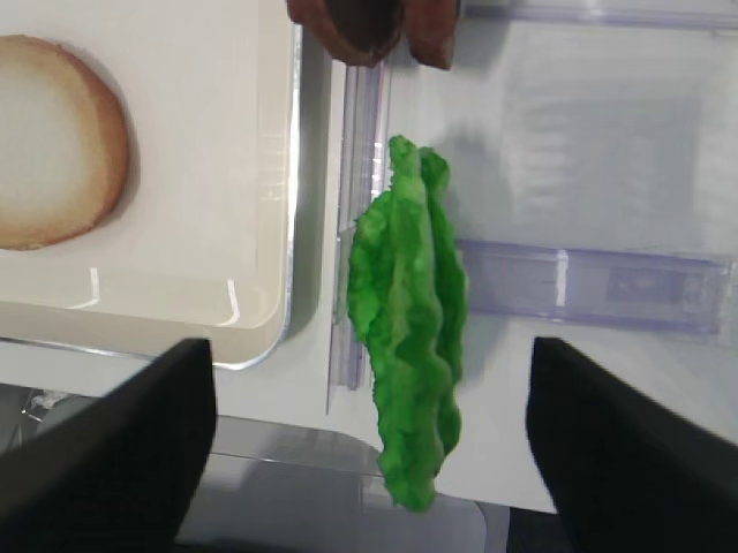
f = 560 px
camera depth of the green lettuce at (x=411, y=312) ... 13.4 centimeters
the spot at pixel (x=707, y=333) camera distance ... 24.8 centimeters
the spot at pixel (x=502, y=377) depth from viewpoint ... 26.6 centimeters
